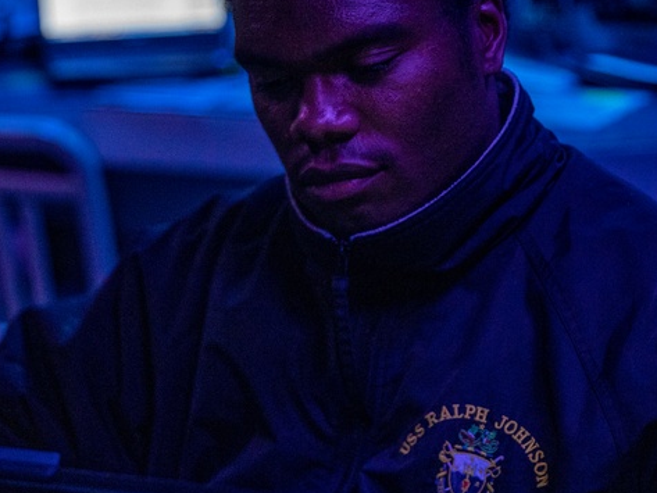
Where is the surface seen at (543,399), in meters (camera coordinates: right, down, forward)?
(0.16, 0.11, 1.01)

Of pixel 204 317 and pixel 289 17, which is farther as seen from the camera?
pixel 204 317

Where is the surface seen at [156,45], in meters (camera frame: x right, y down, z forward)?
(-0.37, -0.44, 2.94)

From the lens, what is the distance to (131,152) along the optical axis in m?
2.62

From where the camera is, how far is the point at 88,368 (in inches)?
47.5

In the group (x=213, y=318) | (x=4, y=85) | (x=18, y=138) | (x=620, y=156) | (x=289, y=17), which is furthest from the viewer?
(x=4, y=85)

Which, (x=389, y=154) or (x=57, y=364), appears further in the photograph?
(x=57, y=364)

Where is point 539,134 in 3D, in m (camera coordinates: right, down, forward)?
(0.17, -0.09, 1.09)

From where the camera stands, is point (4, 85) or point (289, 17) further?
point (4, 85)

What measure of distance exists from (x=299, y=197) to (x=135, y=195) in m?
1.98

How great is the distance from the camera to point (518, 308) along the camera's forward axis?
104 cm

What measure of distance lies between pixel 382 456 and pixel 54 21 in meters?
2.08

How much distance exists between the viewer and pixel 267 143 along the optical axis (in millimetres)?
2500

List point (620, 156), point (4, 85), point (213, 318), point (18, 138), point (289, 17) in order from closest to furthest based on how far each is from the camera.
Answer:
point (289, 17)
point (213, 318)
point (18, 138)
point (620, 156)
point (4, 85)

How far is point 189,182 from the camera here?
2.88 meters

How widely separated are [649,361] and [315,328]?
0.90 feet

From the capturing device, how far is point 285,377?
110 centimetres

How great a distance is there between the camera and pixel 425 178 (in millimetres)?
1037

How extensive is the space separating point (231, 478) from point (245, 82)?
1.77 meters

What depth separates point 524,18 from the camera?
3017 mm

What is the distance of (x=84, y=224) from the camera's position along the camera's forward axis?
1920mm

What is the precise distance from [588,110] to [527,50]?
55cm

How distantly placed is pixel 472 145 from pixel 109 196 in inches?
81.5
